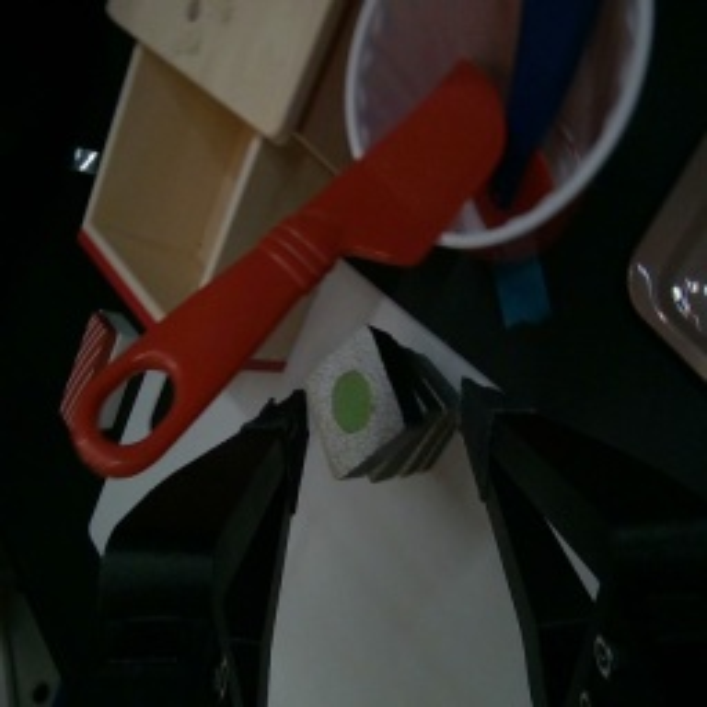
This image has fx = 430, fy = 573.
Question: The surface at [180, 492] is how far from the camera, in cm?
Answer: About 8.4 cm from the camera.

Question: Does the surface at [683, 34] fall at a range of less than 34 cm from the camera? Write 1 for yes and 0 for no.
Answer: 1

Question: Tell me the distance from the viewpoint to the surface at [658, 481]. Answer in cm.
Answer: It's roughly 7.9 cm from the lens.

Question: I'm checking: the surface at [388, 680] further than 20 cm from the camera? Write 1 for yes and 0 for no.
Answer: 1

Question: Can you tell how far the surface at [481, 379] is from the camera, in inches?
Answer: About 9.0 in.

